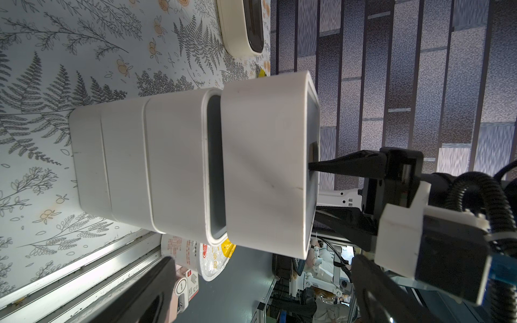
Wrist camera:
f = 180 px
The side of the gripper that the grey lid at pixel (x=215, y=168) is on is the left.
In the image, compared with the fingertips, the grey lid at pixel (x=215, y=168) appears higher.
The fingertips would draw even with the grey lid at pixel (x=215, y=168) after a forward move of 59 mm.
